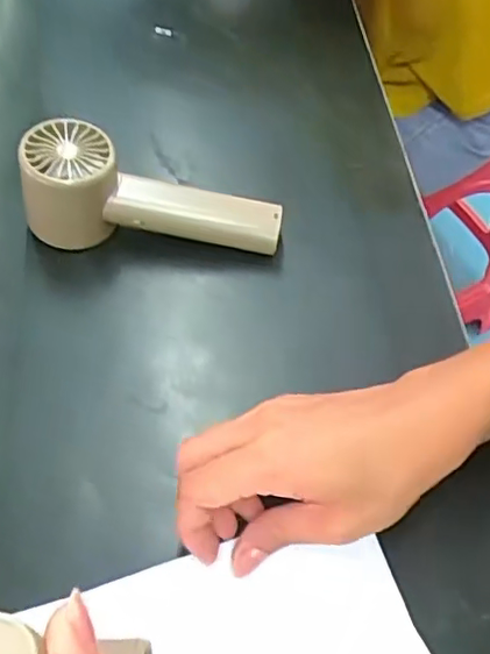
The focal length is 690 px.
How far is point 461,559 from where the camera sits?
33.9 cm

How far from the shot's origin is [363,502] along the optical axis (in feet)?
0.956

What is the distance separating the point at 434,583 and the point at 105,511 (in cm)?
16.4

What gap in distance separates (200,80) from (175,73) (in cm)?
2.2

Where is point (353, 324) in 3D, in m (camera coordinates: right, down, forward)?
(0.066, -0.002, 0.419)

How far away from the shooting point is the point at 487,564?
0.339m

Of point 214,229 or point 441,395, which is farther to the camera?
point 214,229

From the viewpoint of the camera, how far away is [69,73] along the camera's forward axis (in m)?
0.583

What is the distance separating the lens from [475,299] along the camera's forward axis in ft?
3.945

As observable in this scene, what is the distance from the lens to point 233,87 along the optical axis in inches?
21.86

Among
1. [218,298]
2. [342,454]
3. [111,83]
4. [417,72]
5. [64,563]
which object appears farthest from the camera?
[417,72]

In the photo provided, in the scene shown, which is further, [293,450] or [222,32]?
[222,32]

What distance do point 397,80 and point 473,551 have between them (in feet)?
1.830

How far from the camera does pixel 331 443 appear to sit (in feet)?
0.964

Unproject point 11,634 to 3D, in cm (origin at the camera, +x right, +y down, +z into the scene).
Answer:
(-5.4, 7.1, 15.9)

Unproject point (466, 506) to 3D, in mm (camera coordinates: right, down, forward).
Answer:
(115, 94, 358)

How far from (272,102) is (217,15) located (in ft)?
0.430

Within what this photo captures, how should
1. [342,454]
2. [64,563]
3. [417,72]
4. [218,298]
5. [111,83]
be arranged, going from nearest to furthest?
[342,454] → [64,563] → [218,298] → [111,83] → [417,72]

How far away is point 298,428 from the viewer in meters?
0.299

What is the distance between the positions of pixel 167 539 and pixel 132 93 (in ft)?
1.272

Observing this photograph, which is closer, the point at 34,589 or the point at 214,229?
the point at 34,589

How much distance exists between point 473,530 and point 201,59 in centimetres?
41.0

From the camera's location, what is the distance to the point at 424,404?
0.994 feet
